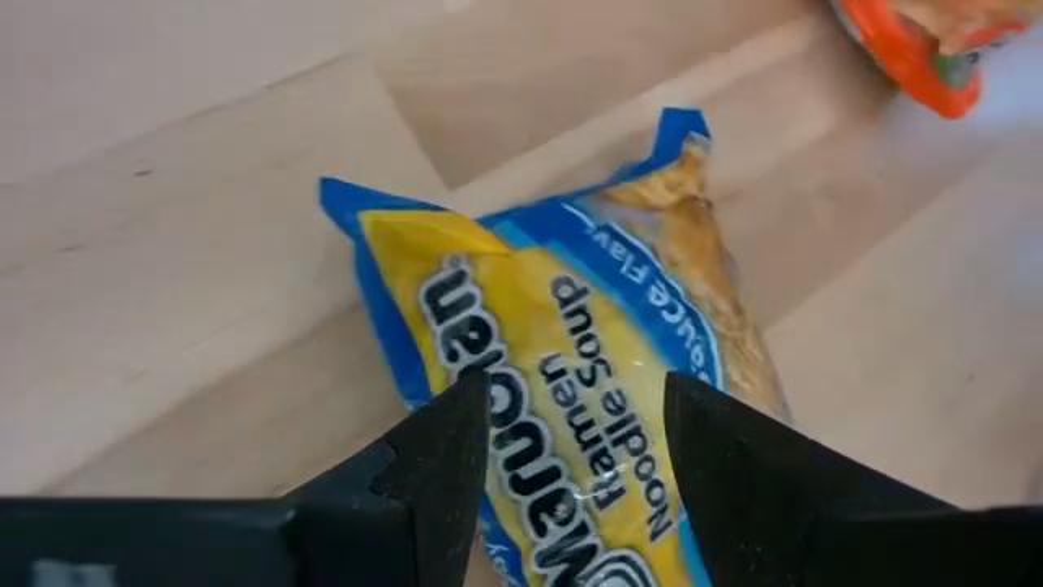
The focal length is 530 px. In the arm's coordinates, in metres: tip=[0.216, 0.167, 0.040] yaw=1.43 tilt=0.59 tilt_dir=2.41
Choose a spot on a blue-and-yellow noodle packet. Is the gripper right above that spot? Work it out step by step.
Blue-and-yellow noodle packet: pixel (571, 294)
Spot straight below the gripper: (550, 388)
Offset right in the image: about 0.005 m
Offset up in the image: about 0.022 m
Image right, in the arm's axes = (cos(yaw), sin(yaw)) = (cos(1.43), sin(1.43)) = (0.140, 0.990)
Image up, in the arm's axes = (-sin(yaw), cos(yaw)) = (-0.990, 0.140)
Move = offset right * image right + offset up * image up = 0.005 * (0.140, 0.990) + 0.022 * (-0.990, 0.140) = (-0.021, 0.008) m
Goal = tip + move = (0.216, 0.167) + (-0.021, 0.008) = (0.195, 0.175) m
Distance to move = sqrt((-0.021)^2 + 0.008^2) = 0.022 m
Lined up (within 0.02 m)? 0.022 >= 0.02, so no
